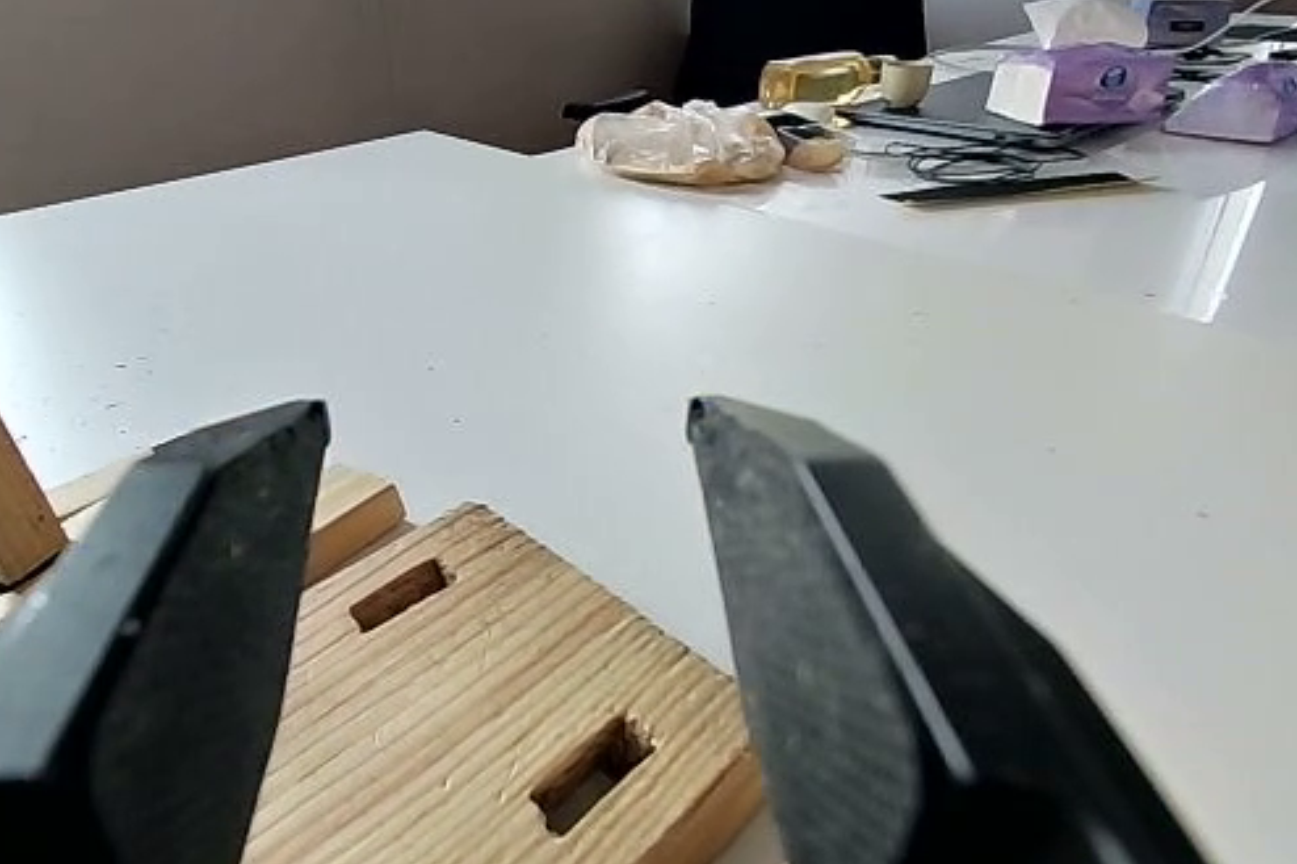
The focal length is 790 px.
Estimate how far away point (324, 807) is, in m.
0.186
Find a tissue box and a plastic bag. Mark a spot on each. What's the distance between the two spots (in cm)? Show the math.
Tissue box: at (1090, 85), depth: about 75.2 cm
Plastic bag: at (678, 137), depth: about 72.9 cm
Offset in the image plane: about 39.6 cm
Depth offset = 75.2 - 72.9 = 2.3 cm
Distance = sqrt(offset in the image plane^2 + depth offset^2) = sqrt(39.6^2 + 2.3^2) = 39.7 cm
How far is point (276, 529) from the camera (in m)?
0.086
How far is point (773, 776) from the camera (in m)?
0.079
